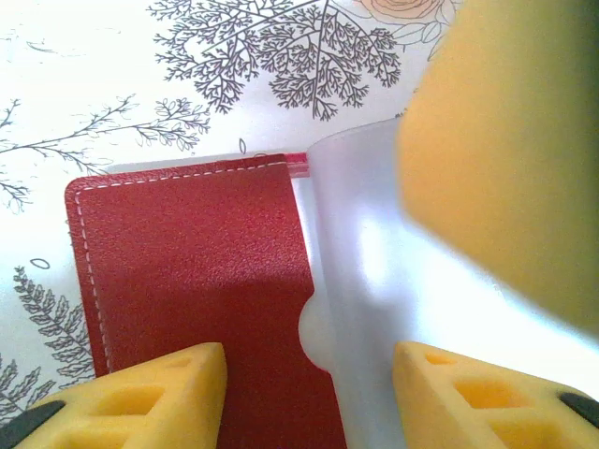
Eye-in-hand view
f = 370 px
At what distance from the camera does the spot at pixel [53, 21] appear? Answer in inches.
4.5 inches.
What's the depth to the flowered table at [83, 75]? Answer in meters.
0.112 meters.
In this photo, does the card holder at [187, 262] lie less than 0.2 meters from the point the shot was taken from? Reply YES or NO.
YES.
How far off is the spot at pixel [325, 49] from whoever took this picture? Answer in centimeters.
12.4 centimeters.
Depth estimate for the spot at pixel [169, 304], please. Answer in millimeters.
97 millimeters.
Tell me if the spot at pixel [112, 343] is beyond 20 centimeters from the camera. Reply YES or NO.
NO.
